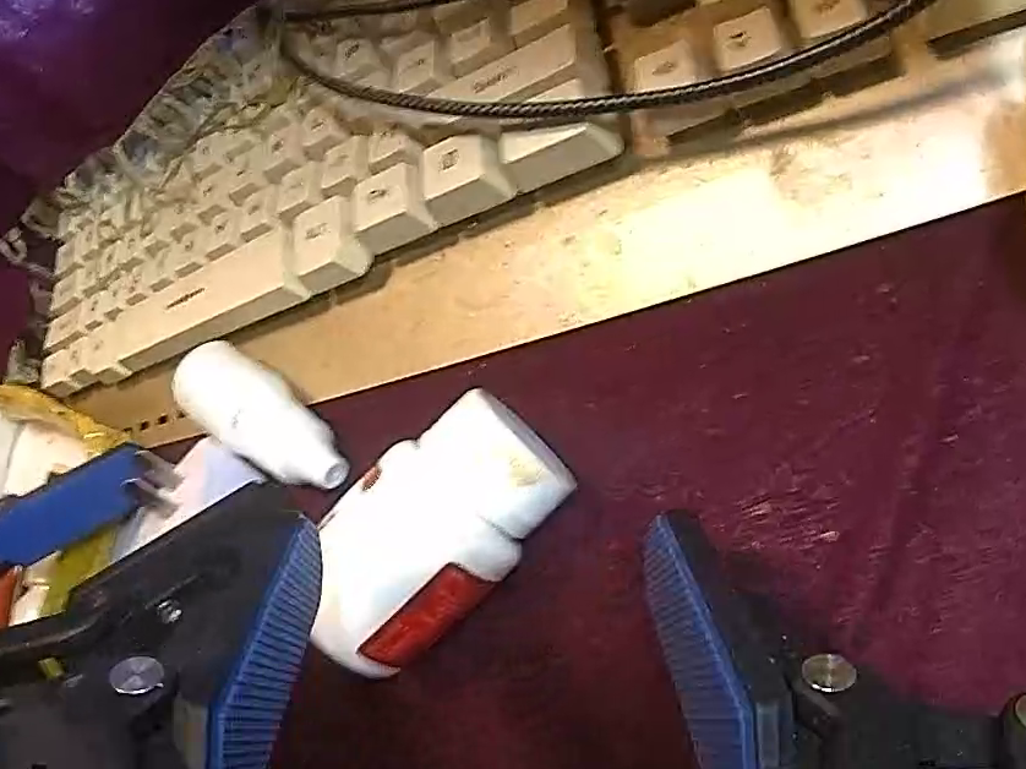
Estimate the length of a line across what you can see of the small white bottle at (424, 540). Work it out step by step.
Actual size ≈ 3.3 cm
Opposite edges: (361, 476), (482, 598)
Size in the image = √((482 − 361)² + (598 − 476)²) = 172 px
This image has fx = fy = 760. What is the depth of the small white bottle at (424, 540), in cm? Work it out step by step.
Depth = focal length × actual size / size in the image = 760 × 3.3 / 172 = 14.6 cm
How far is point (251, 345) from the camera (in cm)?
23.8
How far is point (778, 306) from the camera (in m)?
0.142
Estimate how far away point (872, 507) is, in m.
0.114
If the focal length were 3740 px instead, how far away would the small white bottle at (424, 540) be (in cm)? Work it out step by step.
Depth = focal length × actual size / size in the image = 3740 × 3.3 / 172 = 71.8 cm
